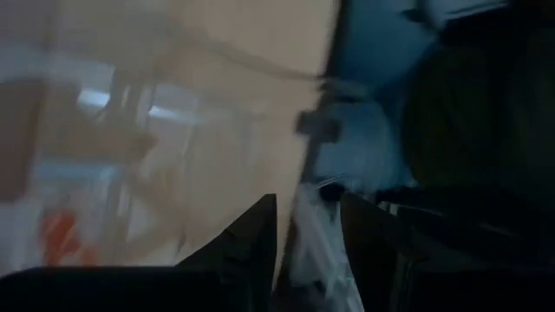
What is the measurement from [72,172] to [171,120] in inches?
2.47

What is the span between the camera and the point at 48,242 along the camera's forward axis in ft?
0.51

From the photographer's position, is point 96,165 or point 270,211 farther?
point 96,165

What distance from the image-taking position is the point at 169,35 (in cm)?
17.6

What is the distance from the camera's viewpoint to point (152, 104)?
0.18 metres

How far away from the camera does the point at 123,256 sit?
181 millimetres

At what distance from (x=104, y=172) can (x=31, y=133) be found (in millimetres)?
39

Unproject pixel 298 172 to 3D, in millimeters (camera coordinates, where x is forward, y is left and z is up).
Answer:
(271, -19, -13)

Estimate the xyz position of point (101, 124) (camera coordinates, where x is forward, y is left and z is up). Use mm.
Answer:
(161, 103, 20)

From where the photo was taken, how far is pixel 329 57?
27.1cm

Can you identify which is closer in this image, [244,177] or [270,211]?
[270,211]

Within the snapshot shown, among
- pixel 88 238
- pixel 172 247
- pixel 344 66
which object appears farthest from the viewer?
pixel 344 66

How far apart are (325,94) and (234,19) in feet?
0.37

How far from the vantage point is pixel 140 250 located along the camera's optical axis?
18.8 centimetres

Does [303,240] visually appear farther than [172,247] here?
Yes

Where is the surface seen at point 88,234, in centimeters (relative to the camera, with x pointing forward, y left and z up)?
(16.6, 11.4, -4.5)

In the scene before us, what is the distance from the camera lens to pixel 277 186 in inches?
10.10

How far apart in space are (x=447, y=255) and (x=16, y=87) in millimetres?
190

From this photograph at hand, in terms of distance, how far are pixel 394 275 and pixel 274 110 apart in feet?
0.62

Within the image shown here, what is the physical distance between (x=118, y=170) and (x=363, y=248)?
15.3cm

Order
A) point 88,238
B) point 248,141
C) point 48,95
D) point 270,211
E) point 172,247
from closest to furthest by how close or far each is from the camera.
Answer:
point 270,211 → point 48,95 → point 88,238 → point 172,247 → point 248,141

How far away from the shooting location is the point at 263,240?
0.07m

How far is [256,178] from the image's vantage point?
0.787ft
